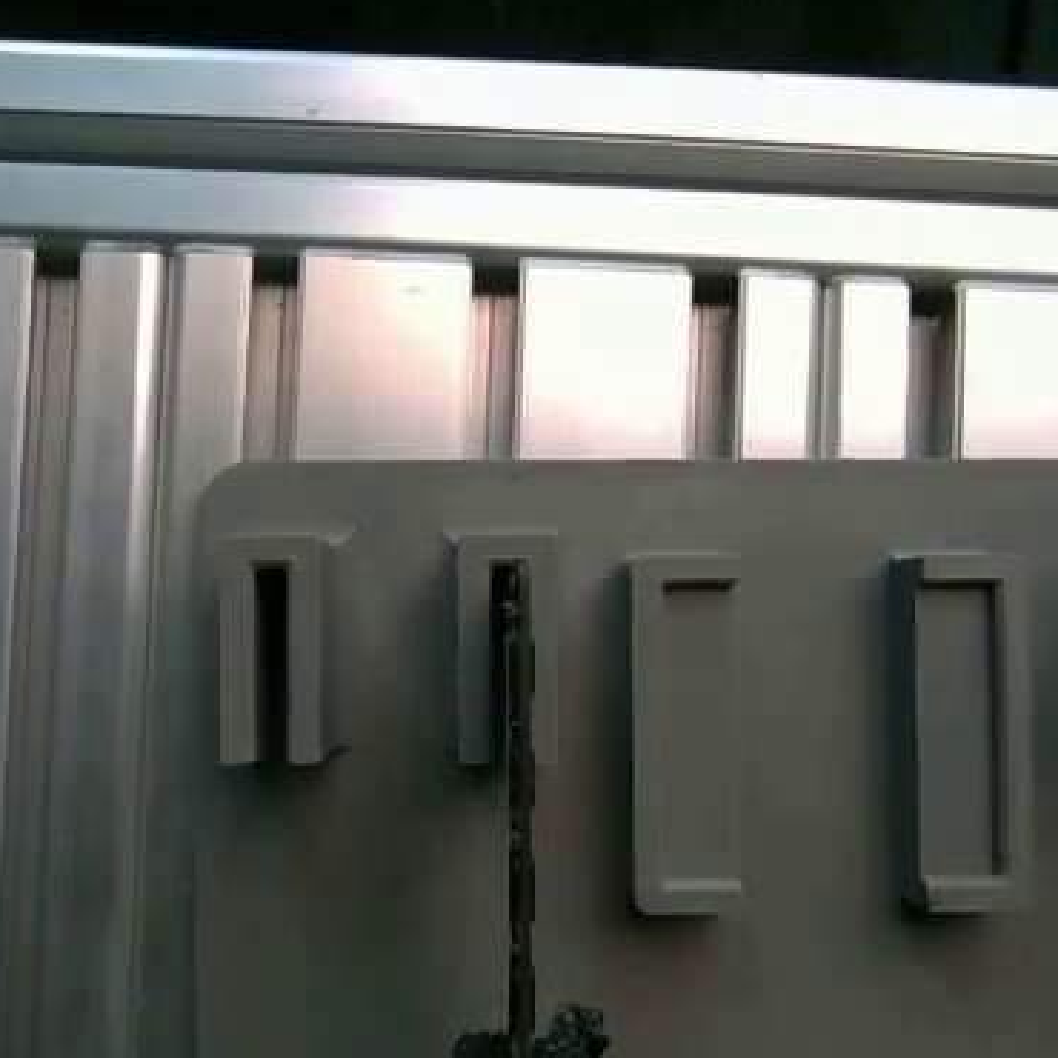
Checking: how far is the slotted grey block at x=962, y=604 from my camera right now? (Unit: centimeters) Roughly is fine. 19
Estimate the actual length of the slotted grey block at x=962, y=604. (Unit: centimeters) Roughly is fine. 6
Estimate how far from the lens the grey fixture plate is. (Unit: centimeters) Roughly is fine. 19
